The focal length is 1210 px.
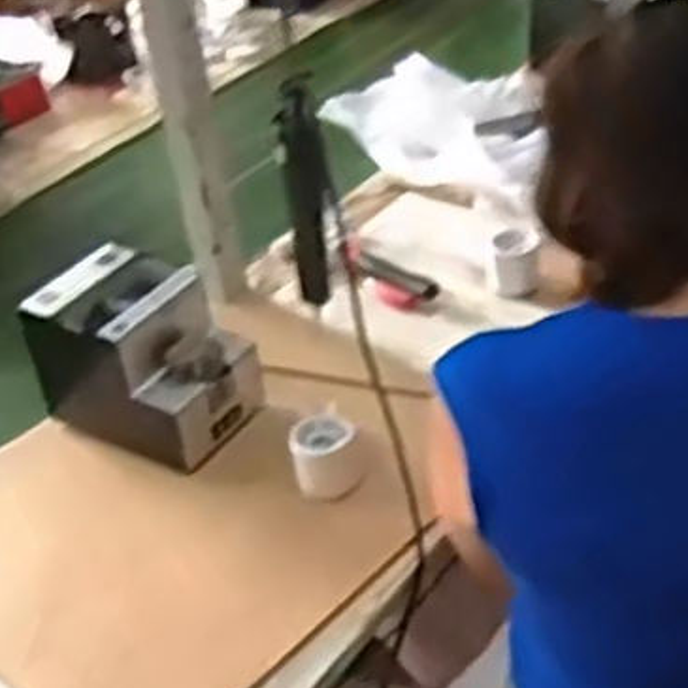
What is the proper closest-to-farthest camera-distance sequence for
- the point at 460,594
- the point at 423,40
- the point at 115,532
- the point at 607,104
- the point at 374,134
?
the point at 607,104 < the point at 115,532 < the point at 460,594 < the point at 374,134 < the point at 423,40

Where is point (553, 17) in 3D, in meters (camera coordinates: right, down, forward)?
(0.311, -0.485, 1.785)

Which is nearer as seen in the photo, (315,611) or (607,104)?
(607,104)

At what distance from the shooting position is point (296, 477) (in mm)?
1130

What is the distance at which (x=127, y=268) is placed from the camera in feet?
4.040

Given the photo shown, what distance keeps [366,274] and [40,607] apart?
0.556 m

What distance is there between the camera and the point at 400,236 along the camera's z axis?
1547 millimetres

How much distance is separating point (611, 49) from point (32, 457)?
702 millimetres

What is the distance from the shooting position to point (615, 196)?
847 mm

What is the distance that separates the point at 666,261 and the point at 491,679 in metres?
0.392

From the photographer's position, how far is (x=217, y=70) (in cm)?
207.9

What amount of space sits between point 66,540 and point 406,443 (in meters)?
0.332

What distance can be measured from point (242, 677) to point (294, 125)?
47.0 centimetres

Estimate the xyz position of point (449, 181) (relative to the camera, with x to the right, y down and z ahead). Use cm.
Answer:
(13.8, -21.1, 157.1)

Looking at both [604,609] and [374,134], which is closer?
[604,609]

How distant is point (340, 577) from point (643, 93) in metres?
0.476

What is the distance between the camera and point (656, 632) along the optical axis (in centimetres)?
94.4

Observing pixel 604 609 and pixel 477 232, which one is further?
pixel 477 232

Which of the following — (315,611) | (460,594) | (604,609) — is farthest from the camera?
(460,594)

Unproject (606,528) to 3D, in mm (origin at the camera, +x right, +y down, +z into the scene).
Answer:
(199, 140, 914)

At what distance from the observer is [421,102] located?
5.674 ft

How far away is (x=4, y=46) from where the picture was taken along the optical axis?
1979 millimetres

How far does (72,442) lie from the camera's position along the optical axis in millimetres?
1232
